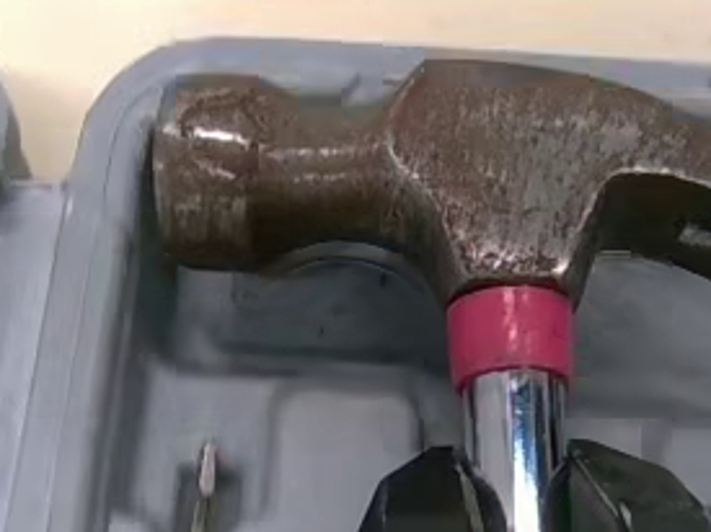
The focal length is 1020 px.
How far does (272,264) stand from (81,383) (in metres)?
0.024

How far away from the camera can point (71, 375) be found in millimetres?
106

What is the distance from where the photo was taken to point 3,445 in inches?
4.07

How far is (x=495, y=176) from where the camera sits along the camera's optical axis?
10.1 cm

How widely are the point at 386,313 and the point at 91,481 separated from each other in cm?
3.7

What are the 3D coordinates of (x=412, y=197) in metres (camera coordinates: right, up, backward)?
(0.006, 0.007, -0.102)

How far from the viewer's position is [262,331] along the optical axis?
0.118 meters

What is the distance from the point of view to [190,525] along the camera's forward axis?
10.6 centimetres

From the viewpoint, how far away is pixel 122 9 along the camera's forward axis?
152 millimetres

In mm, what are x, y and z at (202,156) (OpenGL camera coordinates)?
(-16, 11, -110)

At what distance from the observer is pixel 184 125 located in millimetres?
111

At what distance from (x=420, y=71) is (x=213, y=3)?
2.11 inches

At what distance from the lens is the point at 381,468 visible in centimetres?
10.4

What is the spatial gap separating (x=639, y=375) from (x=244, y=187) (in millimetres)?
52

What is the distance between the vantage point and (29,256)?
112 mm

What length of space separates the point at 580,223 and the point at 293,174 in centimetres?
3.0

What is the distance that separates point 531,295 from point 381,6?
6.8 cm

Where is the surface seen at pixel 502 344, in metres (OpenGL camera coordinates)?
(0.014, -0.008, -0.096)
